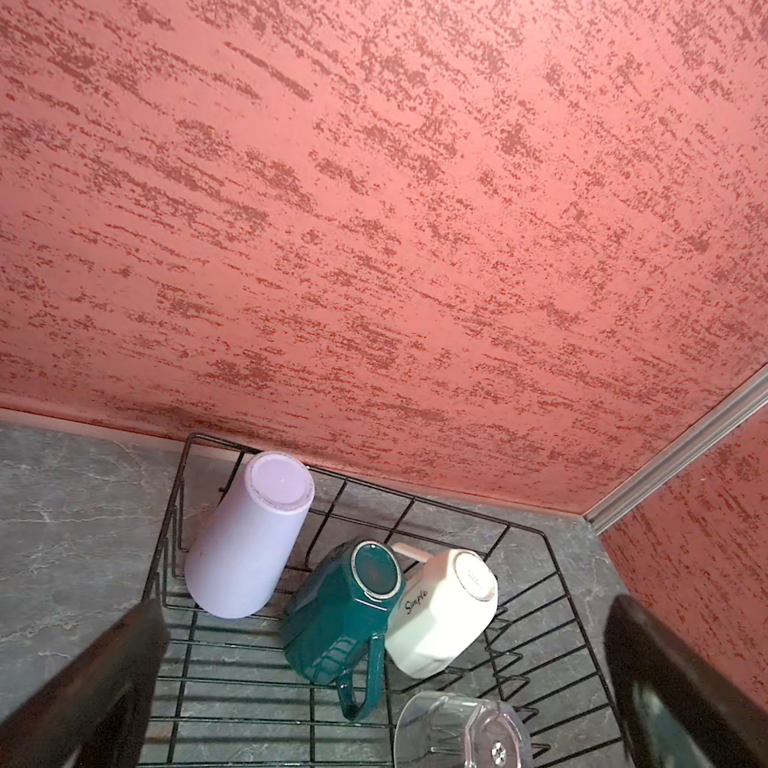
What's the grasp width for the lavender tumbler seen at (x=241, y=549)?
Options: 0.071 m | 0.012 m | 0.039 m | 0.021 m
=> 0.071 m
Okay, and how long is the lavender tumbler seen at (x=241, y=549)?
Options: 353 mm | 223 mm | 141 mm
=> 141 mm
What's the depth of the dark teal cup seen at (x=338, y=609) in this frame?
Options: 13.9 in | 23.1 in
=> 13.9 in
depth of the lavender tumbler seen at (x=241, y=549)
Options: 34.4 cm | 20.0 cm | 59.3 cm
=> 34.4 cm
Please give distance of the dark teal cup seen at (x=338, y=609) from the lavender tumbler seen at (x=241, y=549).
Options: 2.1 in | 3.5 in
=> 3.5 in
